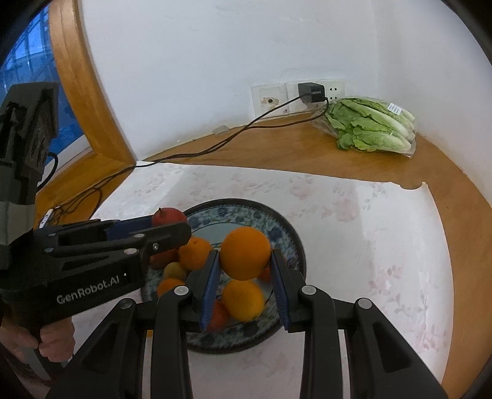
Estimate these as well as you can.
[request] Is the orange at (x=245, y=249) too wide to fit between gripper fingers that open to 6.3 centimeters?
A: No B: Yes
[reply] A
[request] Relative to the blue patterned plate at (x=212, y=219), is the orange at (x=245, y=249) farther from or closer to the camera?
A: closer B: farther
[reply] A
[request] Does the plugged charger at (x=311, y=92) lie closer to the camera than the blue patterned plate at (x=212, y=219), or farther from it?
A: farther B: closer
[reply] A
[request] Which is it in the photo: is the plugged charger at (x=311, y=92) to the left or to the right of the blue patterned plate at (x=212, y=219)?
A: left B: right
[reply] B
